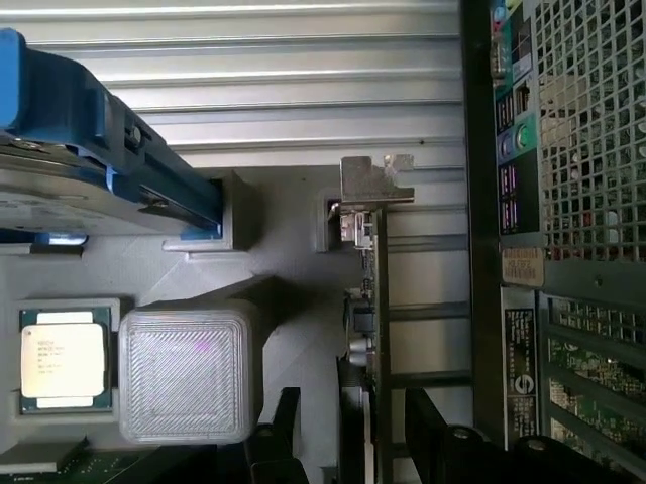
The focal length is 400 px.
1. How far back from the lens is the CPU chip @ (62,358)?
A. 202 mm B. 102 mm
A
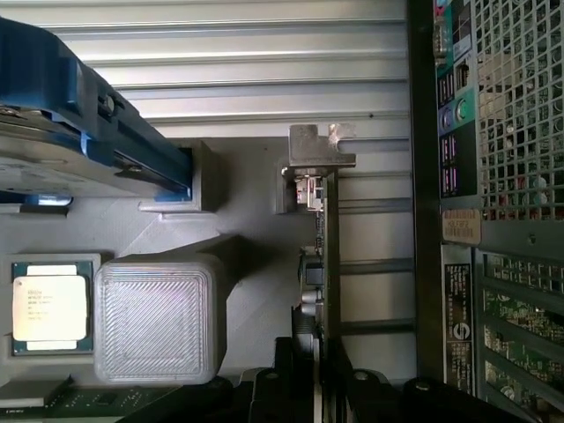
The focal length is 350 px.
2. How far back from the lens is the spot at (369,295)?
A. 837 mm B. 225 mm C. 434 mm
B
